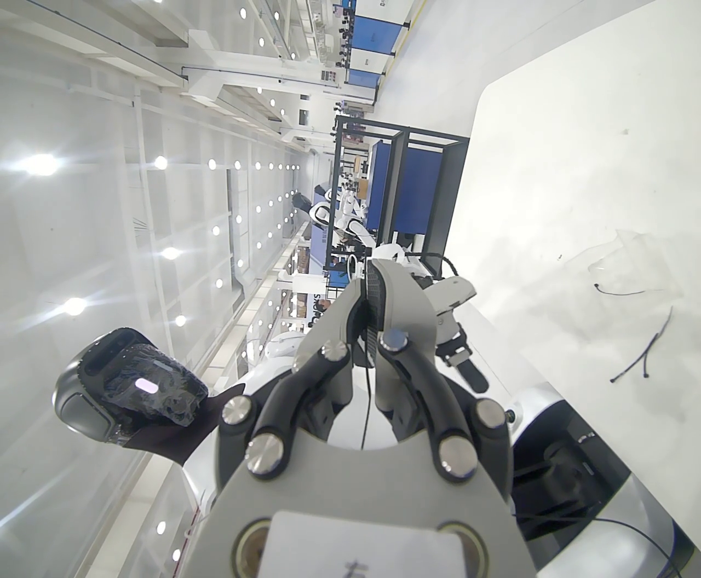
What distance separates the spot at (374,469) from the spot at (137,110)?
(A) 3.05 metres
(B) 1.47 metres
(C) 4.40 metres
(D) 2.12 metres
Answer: C
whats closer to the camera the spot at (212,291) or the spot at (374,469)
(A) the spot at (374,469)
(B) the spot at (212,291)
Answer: A
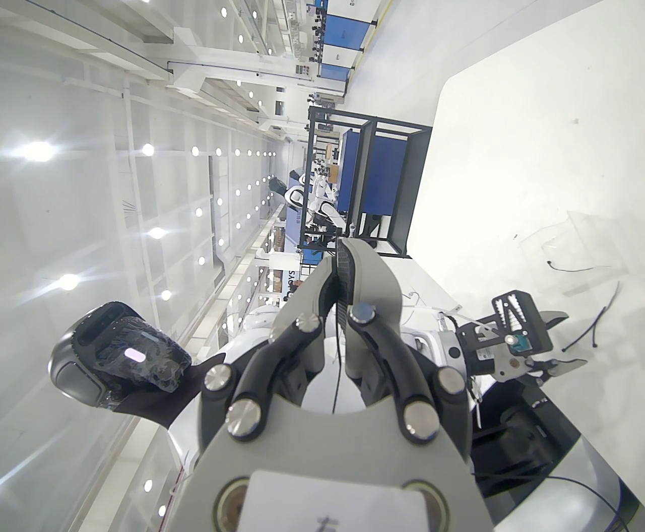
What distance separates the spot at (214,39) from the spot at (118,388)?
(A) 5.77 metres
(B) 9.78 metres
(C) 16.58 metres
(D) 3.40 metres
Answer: A
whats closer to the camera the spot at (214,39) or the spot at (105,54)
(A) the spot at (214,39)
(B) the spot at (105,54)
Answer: B
